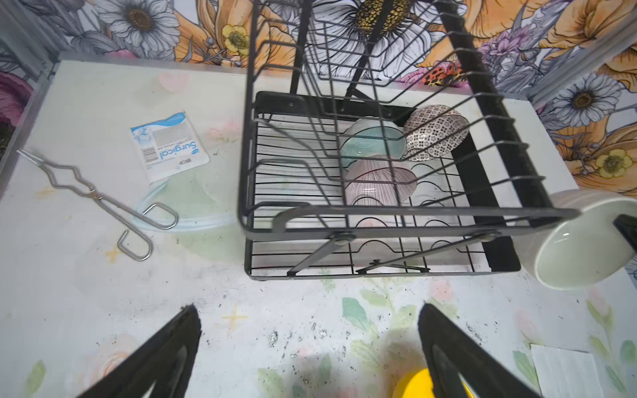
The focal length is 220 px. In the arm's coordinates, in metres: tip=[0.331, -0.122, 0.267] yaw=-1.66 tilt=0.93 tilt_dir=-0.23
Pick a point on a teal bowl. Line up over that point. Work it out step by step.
Teal bowl: at (363, 126)
Going straight down, the gripper lands at: (277, 312)
Gap right in the picture ≈ 0.111 m
Gap up in the picture ≈ 0.237 m
Picture right, in the arm's axes = (cos(yaw), sin(yaw)) = (cos(-1.66), sin(-1.66)) = (-0.089, -0.996)
Picture up, in the arm's axes = (-sin(yaw), cos(yaw)) = (0.996, -0.089)
Move = gap right × picture right + gap up × picture up = 0.111 × (-0.089, -0.996) + 0.237 × (0.996, -0.089) = (0.226, -0.132) m
New position = tip + move = (0.331, -0.122) + (0.226, -0.132) = (0.557, -0.254) m
Distance to move = √(0.226² + (-0.132)²) = 0.262 m
Lined up before the move (within 0.02 m)? 0.262 ≥ 0.02, so no
